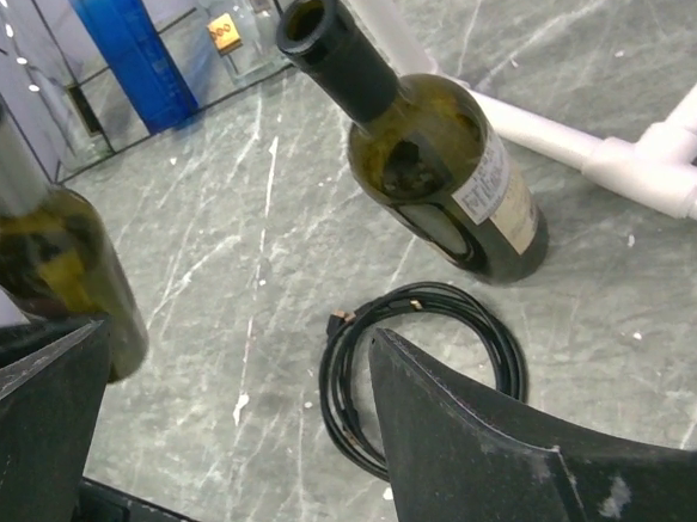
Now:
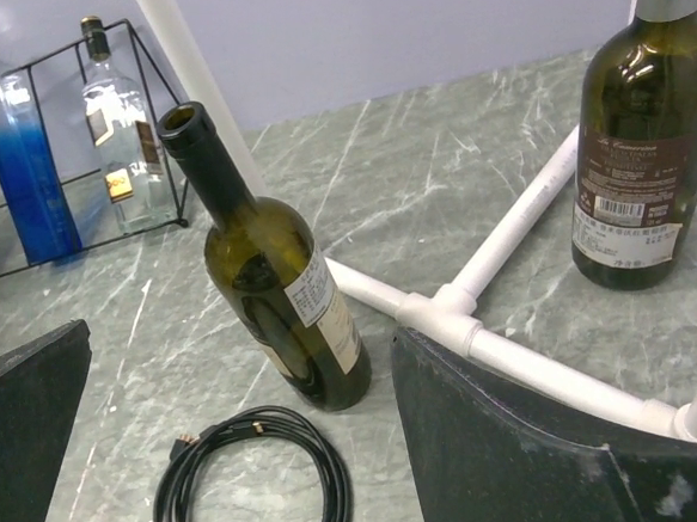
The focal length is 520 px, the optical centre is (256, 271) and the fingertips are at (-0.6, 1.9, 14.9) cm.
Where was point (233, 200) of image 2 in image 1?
[381, 102]
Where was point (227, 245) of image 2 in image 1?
[376, 151]
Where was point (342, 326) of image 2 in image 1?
[519, 209]
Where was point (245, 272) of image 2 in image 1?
[399, 178]
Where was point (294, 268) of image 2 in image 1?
[462, 166]
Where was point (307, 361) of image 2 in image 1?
[466, 238]
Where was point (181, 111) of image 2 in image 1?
[306, 4]
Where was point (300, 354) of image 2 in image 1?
[459, 235]
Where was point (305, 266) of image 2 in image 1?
[477, 163]
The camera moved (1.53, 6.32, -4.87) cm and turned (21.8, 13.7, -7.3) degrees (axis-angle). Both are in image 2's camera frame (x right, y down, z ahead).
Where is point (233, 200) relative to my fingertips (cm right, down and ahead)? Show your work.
Match in image 1: (381, 102)
Lens distortion: small
Corrected for the turn = (381, 102) rotated by (-21.8, -13.7, 7.3) degrees = (257, 316)
Shift in y = 316 - 200 = 116 px
Pixels from centre = 316 - 271 = 45 px
Depth = (focal length · move down - pixels from centre · move ahead) / shift = (520 · 6.32 - 45 · (-4.87)) / 116 = (3286.4 - (-219.15)) / 116 = 3505.55 / 116 = 30.2 cm
Right of the camera = (x - centre x) · depth / focal length = (233 - 256) · 30.2 / 520 = -1.3 cm
Down from the camera = (y - centre y) · depth / focal length = (200 - 271) · 30.2 / 520 = -4.1 cm
Offset = (right, down, depth) - fingertips = (-1.3, -4.1, 30.2) - (-0.6, 1.9, 14.9) = (-0.7, -6.0, 15.3) cm
Between the fingers? no
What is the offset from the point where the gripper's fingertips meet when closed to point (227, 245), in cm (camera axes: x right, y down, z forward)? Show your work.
Match in image 1: (376, 151)
Lens distortion: small
Corrected for the turn = (376, 151) rotated by (-21.8, -13.7, 7.3) degrees = (249, 360)
Shift in y = 360 - 245 = 115 px
Pixels from centre = 360 - 271 = 89 px
Depth = (focal length · move down - pixels from centre · move ahead) / shift = (520 · 6.32 - 89 · (-4.87)) / 115 = (3286.4 - (-433.43)) / 115 = 3719.83 / 115 = 32.3 cm
Right of the camera = (x - centre x) · depth / focal length = (227 - 256) · 32.3 / 520 = -1.8 cm
Down from the camera = (y - centre y) · depth / focal length = (245 - 271) · 32.3 / 520 = -1.6 cm
Offset = (right, down, depth) - fingertips = (-1.8, -1.6, 32.3) - (-0.6, 1.9, 14.9) = (-1.2, -3.5, 17.4) cm
Between the fingers? no
